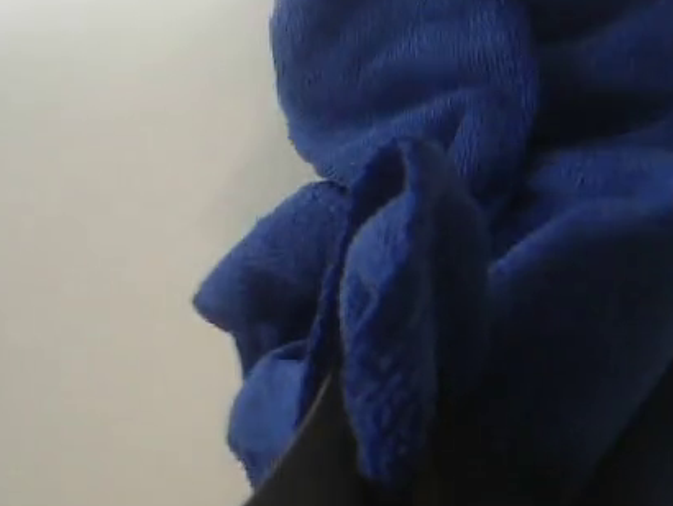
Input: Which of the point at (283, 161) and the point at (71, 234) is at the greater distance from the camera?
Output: the point at (71, 234)
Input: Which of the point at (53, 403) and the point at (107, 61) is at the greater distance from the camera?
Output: the point at (53, 403)
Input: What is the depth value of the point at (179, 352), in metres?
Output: approximately 0.343 m
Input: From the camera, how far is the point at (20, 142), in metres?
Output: approximately 0.348 m
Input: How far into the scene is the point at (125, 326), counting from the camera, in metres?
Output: approximately 0.353 m
